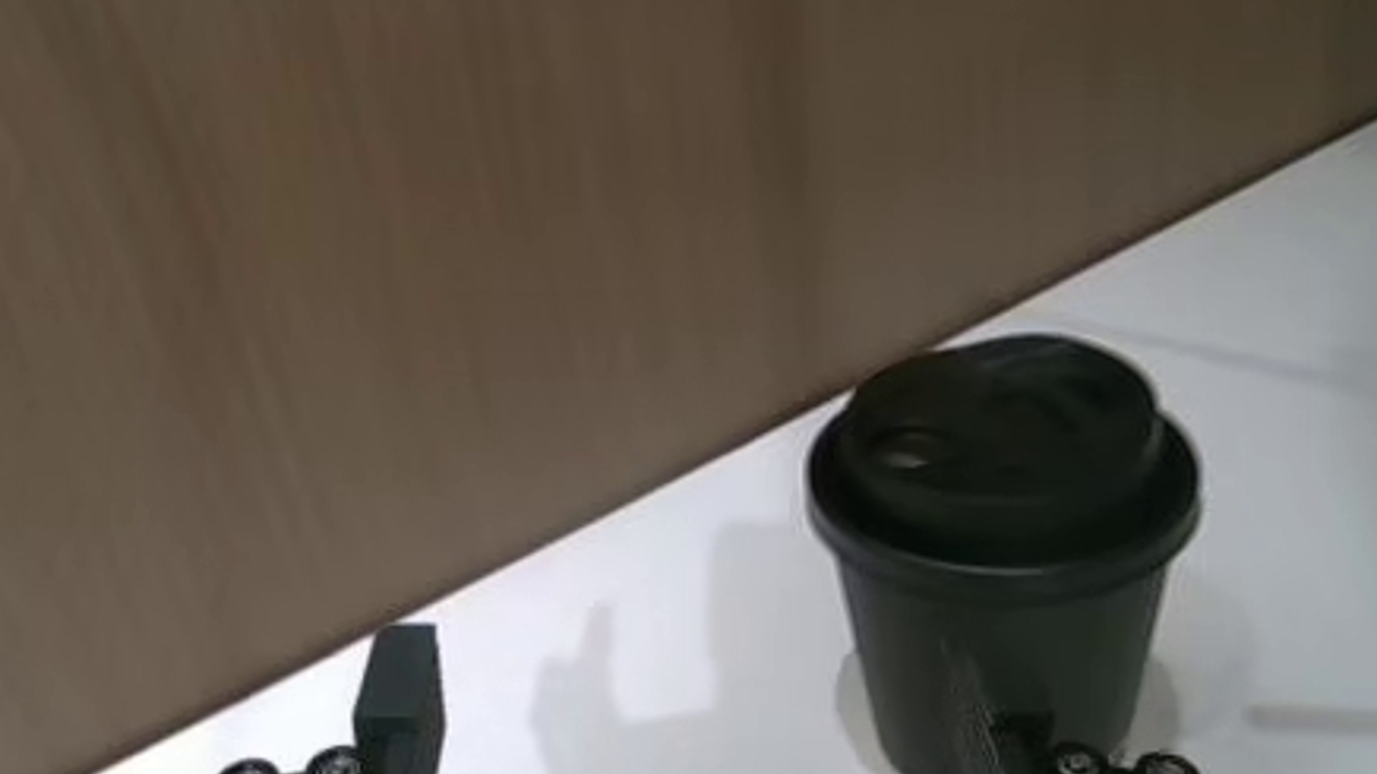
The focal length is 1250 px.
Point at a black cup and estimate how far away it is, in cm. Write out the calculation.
Position in the image: (1002, 488)
Opposite edges: (846, 608), (1197, 502)
Size in pixels = sqrt((1197 - 846)^2 + (608 - 502)^2) = 367 px
Actual size: about 8.1 cm
Depth = focal length * actual size / size in pixels = 1250 * 8.1 / 367 = 27.6 cm
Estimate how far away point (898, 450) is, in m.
0.274
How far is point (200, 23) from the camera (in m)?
0.325
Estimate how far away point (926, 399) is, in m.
0.280
